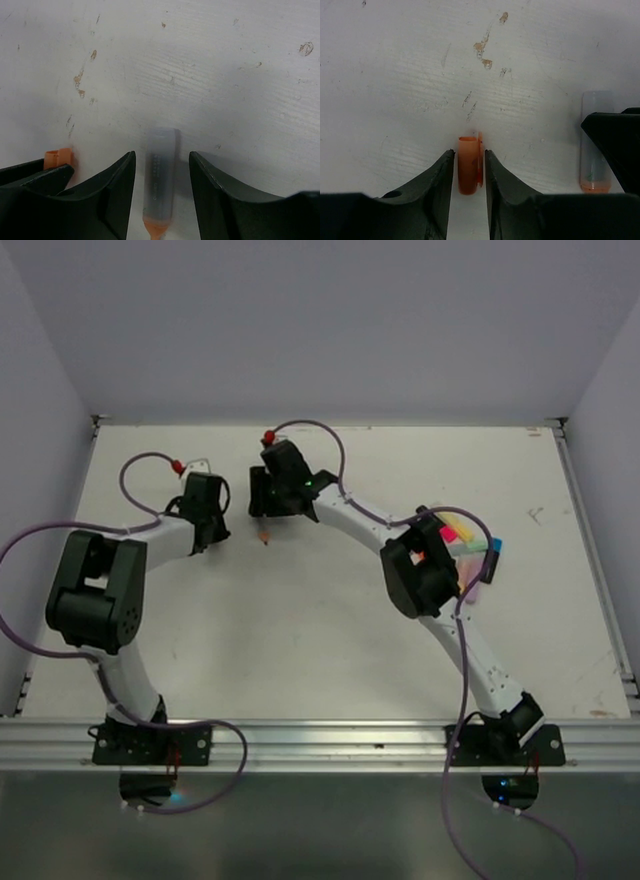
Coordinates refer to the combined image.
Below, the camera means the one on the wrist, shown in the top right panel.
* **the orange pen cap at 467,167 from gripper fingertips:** 0.016 meters
